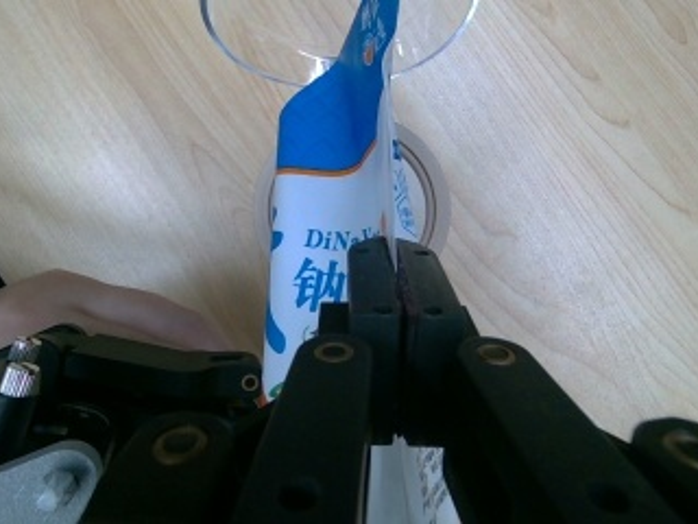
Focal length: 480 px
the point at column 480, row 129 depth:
0.283 metres
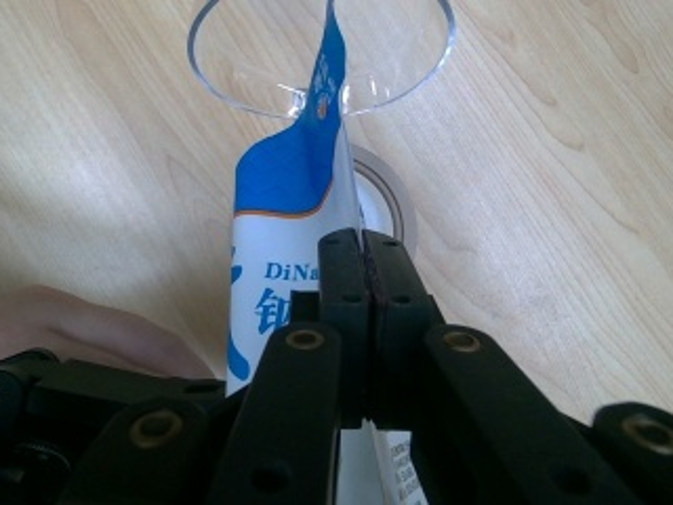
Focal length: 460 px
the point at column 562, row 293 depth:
0.296 metres
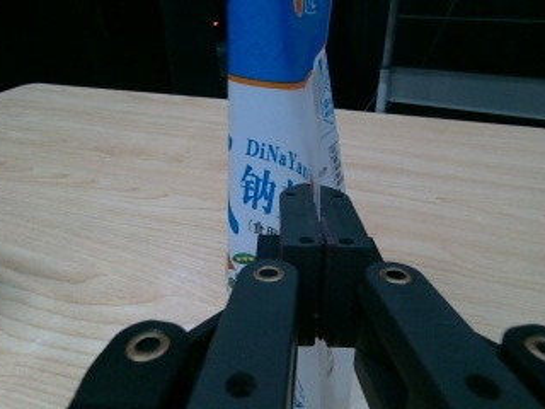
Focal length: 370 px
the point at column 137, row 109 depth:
0.507 metres
